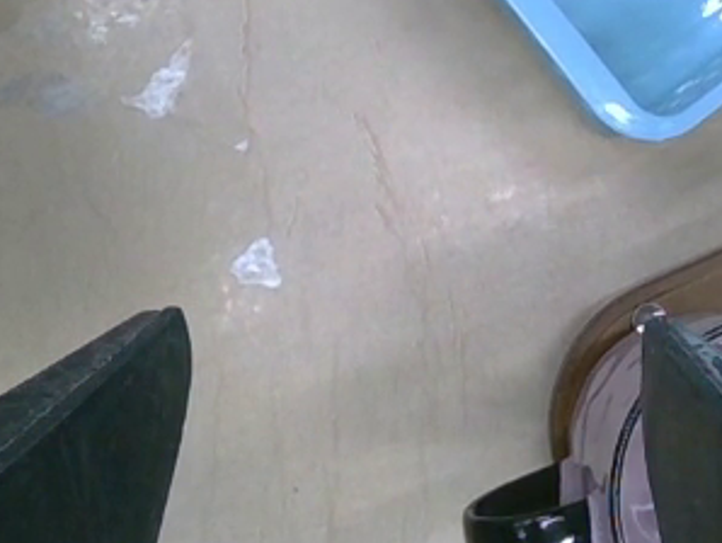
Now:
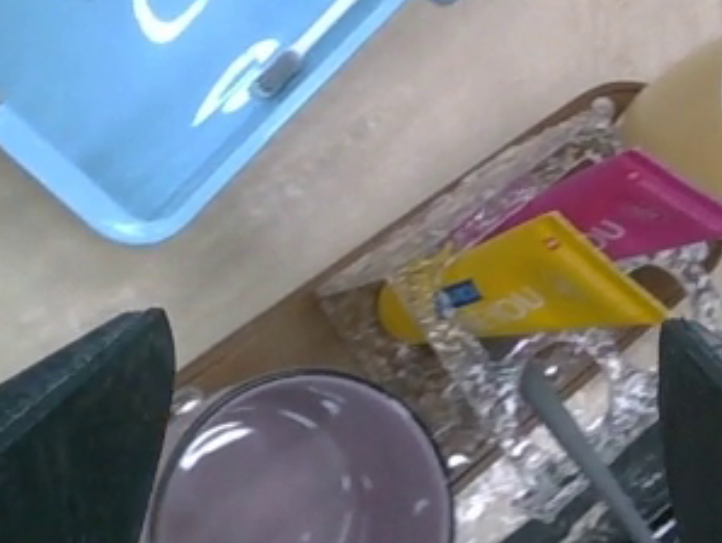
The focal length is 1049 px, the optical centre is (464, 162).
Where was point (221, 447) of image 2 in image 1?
hidden
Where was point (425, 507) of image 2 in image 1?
out of view
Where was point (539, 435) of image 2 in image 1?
out of view
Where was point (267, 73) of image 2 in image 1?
out of view
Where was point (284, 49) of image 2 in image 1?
out of view
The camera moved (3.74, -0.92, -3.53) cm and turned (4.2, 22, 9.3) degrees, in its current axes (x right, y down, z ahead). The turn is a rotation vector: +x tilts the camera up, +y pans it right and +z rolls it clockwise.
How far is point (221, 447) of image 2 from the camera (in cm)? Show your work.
Same point in image 1: hidden, so can't triangulate
Estimated depth: about 35.8 cm
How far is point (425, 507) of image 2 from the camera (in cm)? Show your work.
Same point in image 1: out of view, so can't triangulate
Estimated depth: about 31.8 cm
